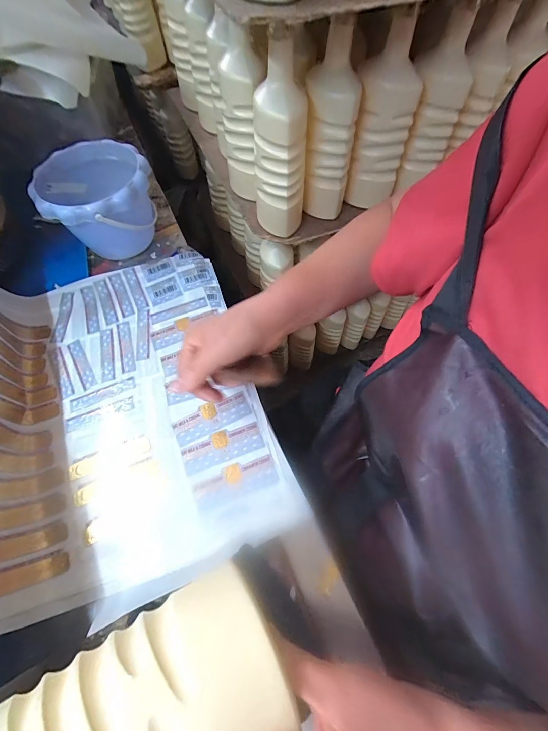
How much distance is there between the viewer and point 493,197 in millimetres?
190

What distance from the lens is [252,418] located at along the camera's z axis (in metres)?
0.379

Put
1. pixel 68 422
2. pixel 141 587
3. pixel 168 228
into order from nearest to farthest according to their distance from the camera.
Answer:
pixel 141 587 < pixel 68 422 < pixel 168 228

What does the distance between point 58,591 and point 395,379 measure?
38.2cm

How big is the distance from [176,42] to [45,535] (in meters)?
0.860

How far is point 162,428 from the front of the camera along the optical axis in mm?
374

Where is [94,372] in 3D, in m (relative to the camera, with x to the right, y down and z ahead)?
(-0.241, 0.009, 0.413)

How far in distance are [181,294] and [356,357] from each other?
81.9cm

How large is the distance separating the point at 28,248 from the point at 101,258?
0.372 feet

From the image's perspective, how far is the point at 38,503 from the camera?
0.341 m

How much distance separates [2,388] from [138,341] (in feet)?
0.525

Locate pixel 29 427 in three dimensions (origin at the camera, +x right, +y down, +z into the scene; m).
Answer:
(-0.301, 0.077, 0.380)

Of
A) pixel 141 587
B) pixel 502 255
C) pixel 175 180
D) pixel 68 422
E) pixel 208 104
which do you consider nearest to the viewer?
pixel 502 255

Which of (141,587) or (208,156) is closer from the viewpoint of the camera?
(141,587)

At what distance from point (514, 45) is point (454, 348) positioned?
1.852ft

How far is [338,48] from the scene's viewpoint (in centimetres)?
34.7

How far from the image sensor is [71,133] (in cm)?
55.6

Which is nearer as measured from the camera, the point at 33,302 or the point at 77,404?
the point at 77,404

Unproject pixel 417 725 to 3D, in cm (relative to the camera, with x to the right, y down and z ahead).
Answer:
(8.8, 22.2, 19.0)

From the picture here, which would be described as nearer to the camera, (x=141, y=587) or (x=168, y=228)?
(x=141, y=587)

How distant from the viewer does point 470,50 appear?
0.410 m

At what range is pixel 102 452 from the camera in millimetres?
365

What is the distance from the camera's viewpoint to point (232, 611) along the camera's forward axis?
0.723 ft
